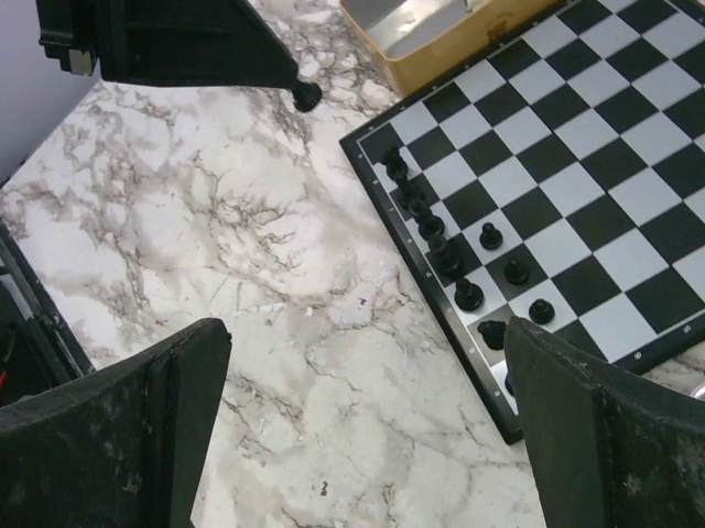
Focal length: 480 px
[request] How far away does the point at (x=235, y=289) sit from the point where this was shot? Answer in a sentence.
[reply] It's roughly 16.9 inches from the lens.
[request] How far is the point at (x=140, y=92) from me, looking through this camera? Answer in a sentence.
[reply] It's roughly 23.6 inches from the lens.
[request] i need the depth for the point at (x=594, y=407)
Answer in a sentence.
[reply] I'd say 3.3 inches.
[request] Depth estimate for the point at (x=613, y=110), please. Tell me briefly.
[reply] Somewhere near 13.0 inches.
